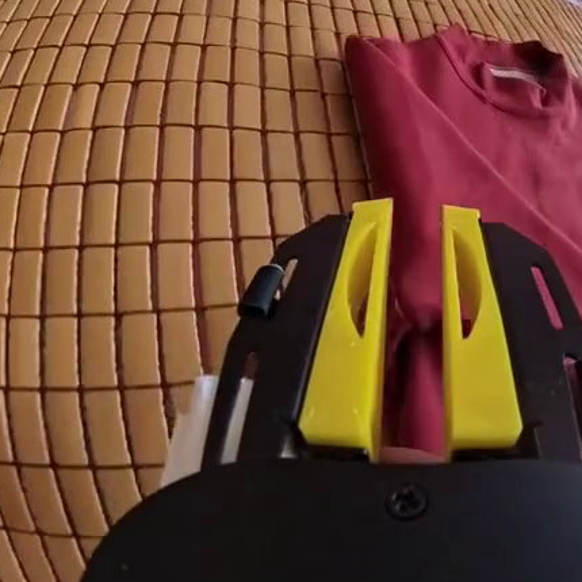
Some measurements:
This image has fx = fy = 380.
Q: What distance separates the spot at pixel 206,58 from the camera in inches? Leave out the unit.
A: 10.5
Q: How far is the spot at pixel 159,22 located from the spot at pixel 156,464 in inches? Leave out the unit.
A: 12.4
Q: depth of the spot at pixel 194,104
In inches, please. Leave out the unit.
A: 10.1
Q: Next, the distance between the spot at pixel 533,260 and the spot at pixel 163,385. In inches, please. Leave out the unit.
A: 7.6
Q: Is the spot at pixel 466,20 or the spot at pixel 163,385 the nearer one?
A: spot at pixel 163,385
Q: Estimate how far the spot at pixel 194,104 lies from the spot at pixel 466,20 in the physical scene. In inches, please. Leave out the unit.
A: 13.5
